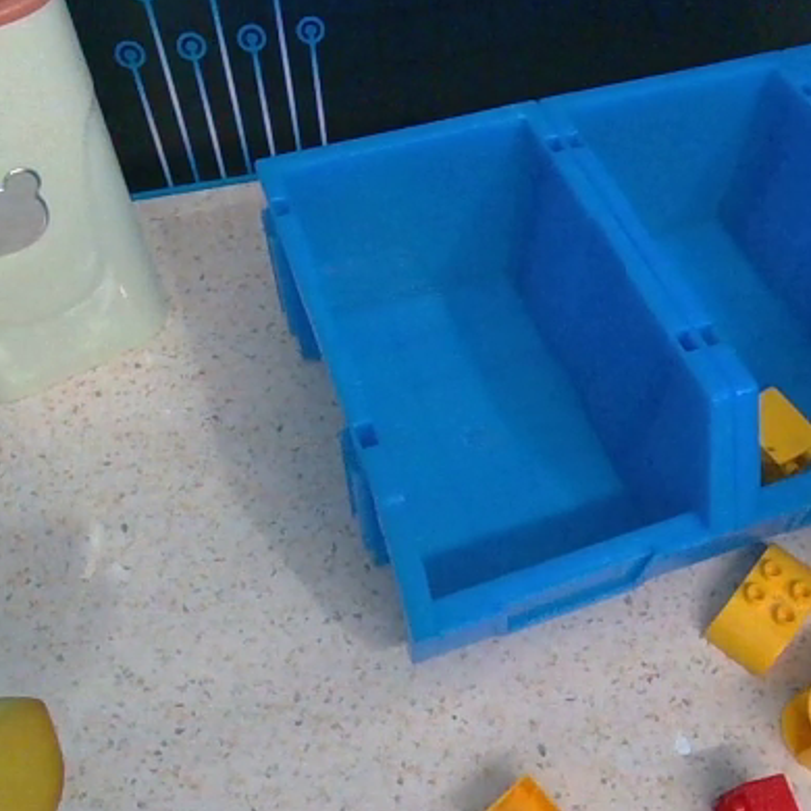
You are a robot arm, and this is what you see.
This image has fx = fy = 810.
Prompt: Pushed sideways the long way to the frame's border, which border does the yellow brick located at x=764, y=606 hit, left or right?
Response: left

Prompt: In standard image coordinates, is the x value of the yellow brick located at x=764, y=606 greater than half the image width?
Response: yes

